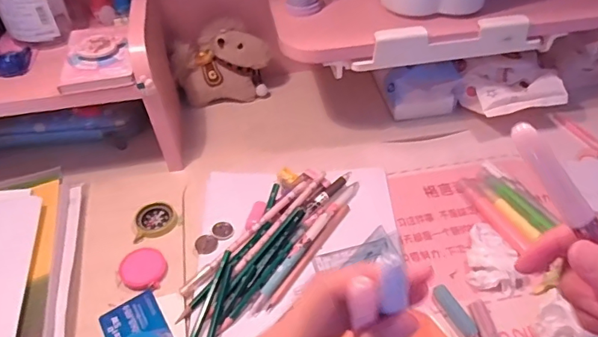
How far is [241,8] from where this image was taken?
0.668 metres

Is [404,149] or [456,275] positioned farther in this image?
[404,149]

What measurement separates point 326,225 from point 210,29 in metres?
0.308

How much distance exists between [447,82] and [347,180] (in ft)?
0.664

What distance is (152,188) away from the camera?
1.907 feet

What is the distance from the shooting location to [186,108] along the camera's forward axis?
2.265ft

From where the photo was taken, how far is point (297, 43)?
0.546m

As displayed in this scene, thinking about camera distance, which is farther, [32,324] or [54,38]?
[54,38]

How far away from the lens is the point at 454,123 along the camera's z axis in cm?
64.0

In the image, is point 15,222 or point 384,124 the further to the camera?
point 384,124

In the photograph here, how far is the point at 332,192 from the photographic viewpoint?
1.770 feet

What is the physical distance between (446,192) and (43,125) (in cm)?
50.1

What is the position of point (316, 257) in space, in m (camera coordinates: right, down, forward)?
(0.019, 0.094, 0.497)

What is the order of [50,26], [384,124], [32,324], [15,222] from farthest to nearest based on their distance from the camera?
1. [384,124]
2. [50,26]
3. [15,222]
4. [32,324]

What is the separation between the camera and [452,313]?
43.7cm

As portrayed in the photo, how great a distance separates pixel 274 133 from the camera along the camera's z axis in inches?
25.33

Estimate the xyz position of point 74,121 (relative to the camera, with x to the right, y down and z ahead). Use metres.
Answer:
(-0.281, -0.057, 0.620)

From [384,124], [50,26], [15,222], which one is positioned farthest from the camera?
[384,124]

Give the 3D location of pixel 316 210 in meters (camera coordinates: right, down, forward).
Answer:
(0.020, 0.048, 0.523)

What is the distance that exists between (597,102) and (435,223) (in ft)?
1.203

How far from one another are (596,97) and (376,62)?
0.386 m

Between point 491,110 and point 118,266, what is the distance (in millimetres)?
474

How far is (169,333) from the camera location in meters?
0.441
